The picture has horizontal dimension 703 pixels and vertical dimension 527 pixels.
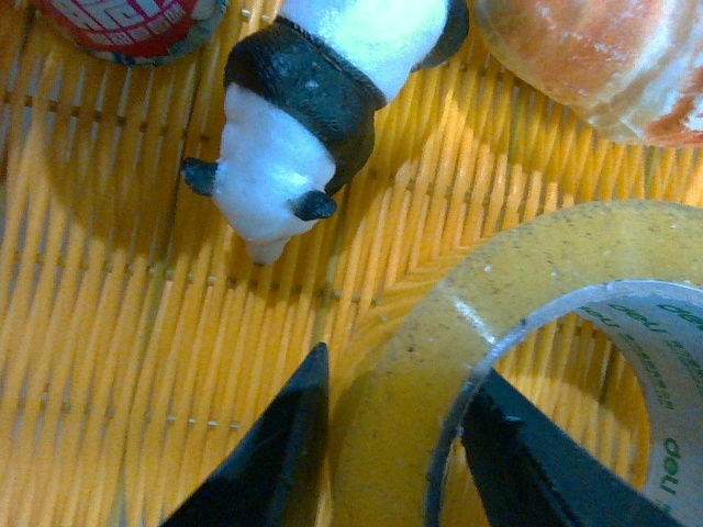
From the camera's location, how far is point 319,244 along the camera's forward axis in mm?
124

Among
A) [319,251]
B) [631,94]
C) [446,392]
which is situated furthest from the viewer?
[319,251]

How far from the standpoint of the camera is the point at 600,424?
128 millimetres

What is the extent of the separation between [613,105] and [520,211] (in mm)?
37

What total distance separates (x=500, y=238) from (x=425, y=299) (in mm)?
17

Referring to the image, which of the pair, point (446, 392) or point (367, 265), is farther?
point (367, 265)

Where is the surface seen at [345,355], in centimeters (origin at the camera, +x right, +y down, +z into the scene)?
(-0.1, 2.3, 11.7)

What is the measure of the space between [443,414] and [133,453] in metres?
0.090

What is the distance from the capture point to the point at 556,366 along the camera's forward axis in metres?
0.128

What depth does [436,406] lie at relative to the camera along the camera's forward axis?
0.234 feet

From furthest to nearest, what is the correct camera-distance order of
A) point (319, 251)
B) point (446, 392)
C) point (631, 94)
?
point (319, 251) → point (631, 94) → point (446, 392)

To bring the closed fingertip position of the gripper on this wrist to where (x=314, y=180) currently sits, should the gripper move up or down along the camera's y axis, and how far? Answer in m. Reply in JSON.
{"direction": "up", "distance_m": 0.039}

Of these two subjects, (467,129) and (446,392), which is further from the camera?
(467,129)

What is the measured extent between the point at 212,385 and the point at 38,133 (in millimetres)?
81

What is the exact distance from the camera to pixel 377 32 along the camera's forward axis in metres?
0.080

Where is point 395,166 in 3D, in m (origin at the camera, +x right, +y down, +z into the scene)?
(0.013, -0.030, 0.126)

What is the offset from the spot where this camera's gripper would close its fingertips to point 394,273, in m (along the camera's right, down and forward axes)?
(0.004, -0.020, 0.024)

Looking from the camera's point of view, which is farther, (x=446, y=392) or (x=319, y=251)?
(x=319, y=251)

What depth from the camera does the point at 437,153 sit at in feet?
0.420

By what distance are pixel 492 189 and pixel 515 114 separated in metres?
0.024

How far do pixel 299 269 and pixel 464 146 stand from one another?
0.060 m

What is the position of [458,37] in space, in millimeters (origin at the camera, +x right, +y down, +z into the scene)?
(27, -57, 107)

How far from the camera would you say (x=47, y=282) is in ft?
0.377

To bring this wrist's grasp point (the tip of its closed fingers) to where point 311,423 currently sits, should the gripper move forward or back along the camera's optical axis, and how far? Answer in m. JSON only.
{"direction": "back", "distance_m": 0.026}

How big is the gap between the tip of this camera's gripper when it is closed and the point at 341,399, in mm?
21

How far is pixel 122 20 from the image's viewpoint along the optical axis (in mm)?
91

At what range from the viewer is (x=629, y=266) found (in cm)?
7.7
